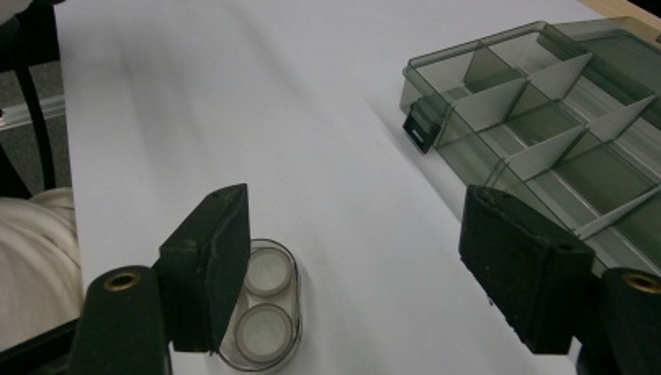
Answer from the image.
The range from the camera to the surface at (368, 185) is 23.2 cm.
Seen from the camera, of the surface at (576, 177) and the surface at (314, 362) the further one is the surface at (576, 177).
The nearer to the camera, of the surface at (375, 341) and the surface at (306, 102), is the surface at (375, 341).
